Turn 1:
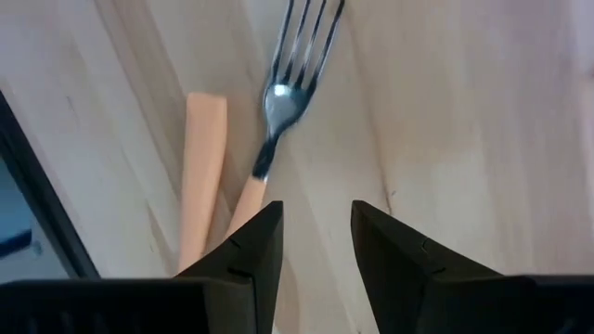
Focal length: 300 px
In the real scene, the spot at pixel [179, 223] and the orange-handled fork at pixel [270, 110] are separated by 84 mm, point to point.
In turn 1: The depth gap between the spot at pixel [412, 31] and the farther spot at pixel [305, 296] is 42 mm.
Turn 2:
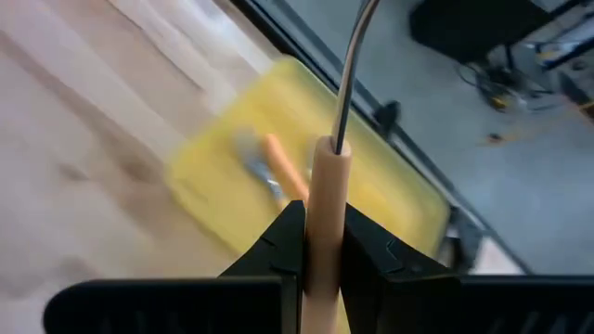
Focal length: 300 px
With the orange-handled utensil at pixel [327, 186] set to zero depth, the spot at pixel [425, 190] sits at 280 mm.
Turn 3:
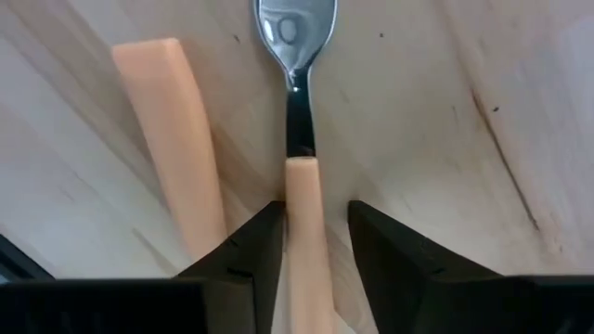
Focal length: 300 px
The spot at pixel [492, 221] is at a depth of 101 mm.
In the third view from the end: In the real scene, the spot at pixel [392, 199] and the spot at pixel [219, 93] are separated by 103 mm, point to point.
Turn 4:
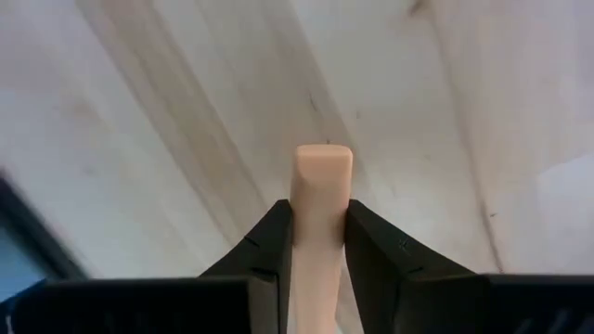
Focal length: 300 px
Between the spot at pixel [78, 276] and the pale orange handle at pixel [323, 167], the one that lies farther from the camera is the spot at pixel [78, 276].
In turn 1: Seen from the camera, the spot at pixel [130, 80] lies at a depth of 152 mm.
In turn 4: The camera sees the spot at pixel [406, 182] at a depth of 127 mm.
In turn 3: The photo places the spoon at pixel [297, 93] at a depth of 84 mm.
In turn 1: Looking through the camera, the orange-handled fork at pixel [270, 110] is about 148 mm away.
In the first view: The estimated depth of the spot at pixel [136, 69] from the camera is 150 mm.
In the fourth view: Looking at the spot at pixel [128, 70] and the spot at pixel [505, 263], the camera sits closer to the spot at pixel [128, 70].
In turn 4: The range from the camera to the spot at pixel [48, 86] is 115 mm.
